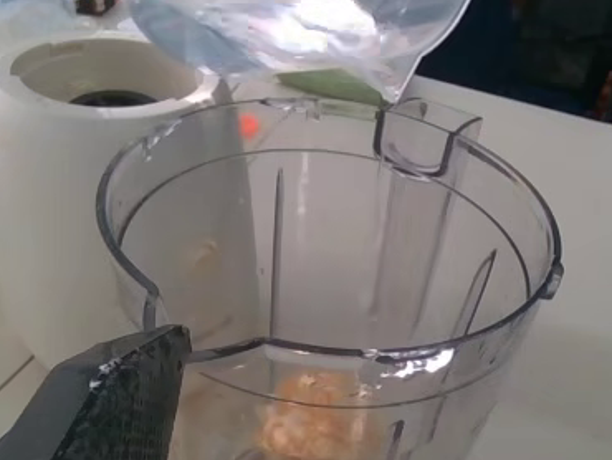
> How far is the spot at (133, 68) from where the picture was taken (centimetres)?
approx. 34.4 centimeters
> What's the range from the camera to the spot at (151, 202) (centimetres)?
approx. 21.0 centimeters
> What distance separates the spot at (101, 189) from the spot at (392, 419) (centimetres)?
approx. 9.6 centimeters
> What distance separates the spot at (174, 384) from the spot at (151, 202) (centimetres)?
approx. 12.3 centimeters
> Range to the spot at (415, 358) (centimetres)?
approx. 13.4 centimeters
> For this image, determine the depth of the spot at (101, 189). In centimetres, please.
approx. 17.6 centimeters
